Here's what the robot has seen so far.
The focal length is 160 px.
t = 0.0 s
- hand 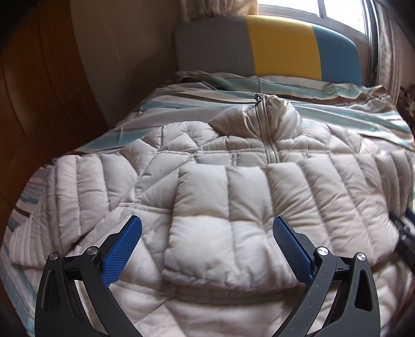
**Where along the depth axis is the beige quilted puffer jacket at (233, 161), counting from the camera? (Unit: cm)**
The depth is 19.7 cm.

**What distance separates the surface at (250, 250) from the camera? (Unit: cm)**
Somewhere near 11.6 cm.

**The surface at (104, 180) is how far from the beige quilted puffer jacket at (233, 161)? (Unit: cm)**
I'd say 16.9 cm.

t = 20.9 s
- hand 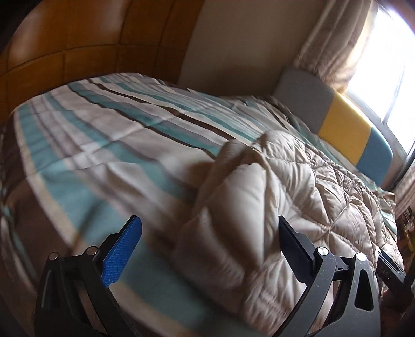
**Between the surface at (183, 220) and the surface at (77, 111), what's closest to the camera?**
Should be the surface at (183, 220).

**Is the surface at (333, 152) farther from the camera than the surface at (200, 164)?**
Yep

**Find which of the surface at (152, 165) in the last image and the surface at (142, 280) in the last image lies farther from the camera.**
The surface at (152, 165) in the last image is deeper.

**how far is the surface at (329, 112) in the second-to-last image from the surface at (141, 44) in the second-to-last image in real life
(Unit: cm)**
About 120.1 cm apart.

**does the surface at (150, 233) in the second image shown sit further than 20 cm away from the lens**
Nope

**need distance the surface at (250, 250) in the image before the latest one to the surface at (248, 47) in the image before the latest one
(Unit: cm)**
I get 81.1 cm.

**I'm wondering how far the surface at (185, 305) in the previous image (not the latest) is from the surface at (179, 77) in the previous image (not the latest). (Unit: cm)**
About 79.7 cm.

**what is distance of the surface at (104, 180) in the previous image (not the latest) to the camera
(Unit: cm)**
Close to 17.7 cm.

